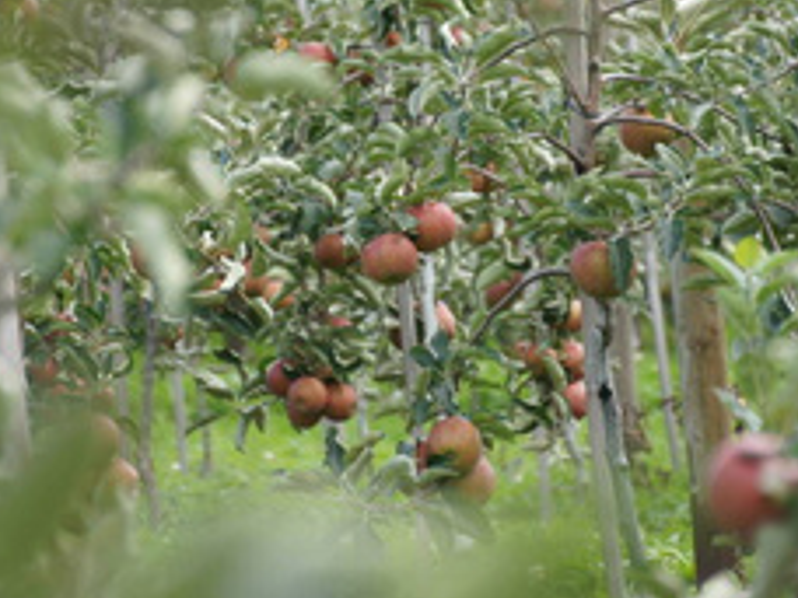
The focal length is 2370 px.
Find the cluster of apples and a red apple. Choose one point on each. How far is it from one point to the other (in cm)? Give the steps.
Cluster of apples: pixel (778, 473), depth ≈ 161.5 cm
Red apple: pixel (750, 484), depth ≈ 165.3 cm
Difference across the image ≈ 1.9 cm
Depth difference = 165.3 - 161.5 = 3.8 cm
Straight-line distance = √(difference across the image² + depth difference²) = √(1.9² + 3.8²) = 4.2 cm
